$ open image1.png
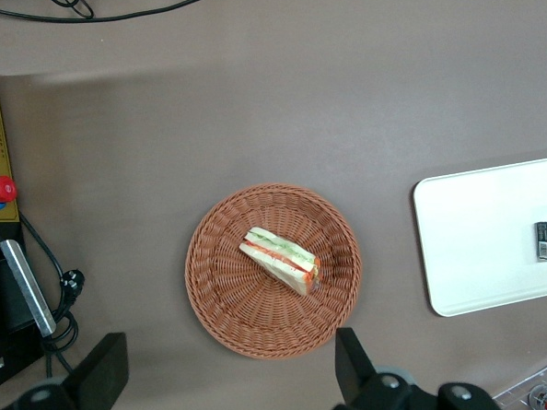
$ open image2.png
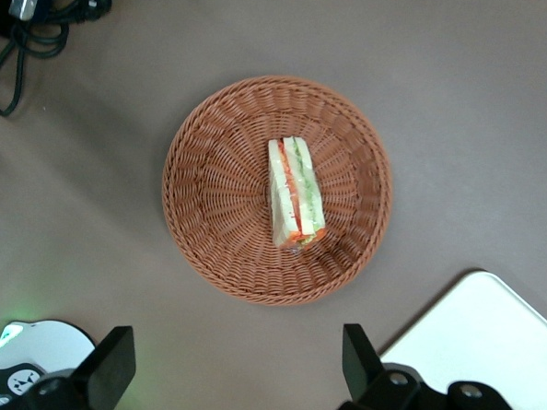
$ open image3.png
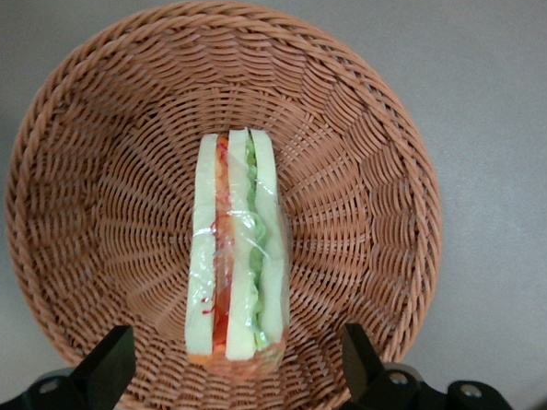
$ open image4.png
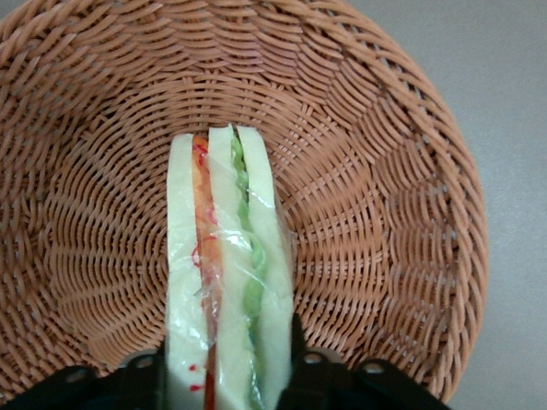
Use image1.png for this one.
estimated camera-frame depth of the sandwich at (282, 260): 551 mm
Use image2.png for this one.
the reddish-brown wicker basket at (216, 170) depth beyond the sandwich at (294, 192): 84 mm
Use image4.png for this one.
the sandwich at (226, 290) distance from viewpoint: 132 mm
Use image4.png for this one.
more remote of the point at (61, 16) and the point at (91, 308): the point at (91, 308)
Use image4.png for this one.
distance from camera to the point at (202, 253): 144 mm
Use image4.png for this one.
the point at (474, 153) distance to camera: 204 mm
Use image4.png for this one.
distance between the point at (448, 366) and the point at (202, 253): 130 mm
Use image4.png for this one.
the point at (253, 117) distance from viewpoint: 206 mm
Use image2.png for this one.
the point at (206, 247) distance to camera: 496 mm
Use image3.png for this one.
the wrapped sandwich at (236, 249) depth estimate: 188 mm
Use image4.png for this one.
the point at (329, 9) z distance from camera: 156 mm
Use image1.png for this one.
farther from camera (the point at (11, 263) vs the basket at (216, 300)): the basket at (216, 300)
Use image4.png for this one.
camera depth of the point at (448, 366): 168 mm
